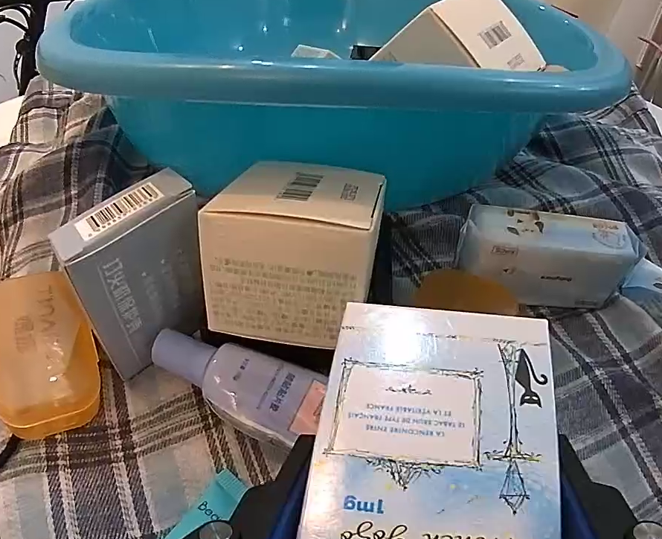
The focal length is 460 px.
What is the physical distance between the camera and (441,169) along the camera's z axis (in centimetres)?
19.4

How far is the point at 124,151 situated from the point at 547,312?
0.806 feet

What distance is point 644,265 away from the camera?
182 millimetres

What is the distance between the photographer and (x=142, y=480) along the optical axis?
127 millimetres

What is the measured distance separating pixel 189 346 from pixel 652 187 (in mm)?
299

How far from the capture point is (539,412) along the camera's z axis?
9.3cm

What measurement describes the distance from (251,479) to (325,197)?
9.0 centimetres

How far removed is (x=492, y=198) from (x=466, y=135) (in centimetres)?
7.3

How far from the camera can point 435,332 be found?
0.112 m

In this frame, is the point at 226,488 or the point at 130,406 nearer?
the point at 226,488

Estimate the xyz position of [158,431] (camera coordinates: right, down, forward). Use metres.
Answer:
(-0.061, 0.052, 0.142)

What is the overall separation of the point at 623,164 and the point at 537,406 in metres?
0.258

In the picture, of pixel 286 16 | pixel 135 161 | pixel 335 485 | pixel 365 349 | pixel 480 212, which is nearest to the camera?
pixel 335 485

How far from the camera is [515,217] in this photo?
17.0 centimetres

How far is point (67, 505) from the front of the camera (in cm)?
11.3

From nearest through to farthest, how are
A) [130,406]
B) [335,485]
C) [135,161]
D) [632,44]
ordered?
[335,485] < [130,406] < [135,161] < [632,44]

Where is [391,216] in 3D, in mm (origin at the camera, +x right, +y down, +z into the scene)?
(28, -25, 216)

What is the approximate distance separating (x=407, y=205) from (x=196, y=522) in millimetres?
163

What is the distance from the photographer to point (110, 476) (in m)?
0.126

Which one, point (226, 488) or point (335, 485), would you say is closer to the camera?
point (335, 485)

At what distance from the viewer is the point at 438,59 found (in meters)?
0.192

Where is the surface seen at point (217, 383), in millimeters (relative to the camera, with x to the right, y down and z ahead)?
(-36, 34, 137)

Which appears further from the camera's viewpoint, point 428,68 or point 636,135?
point 636,135
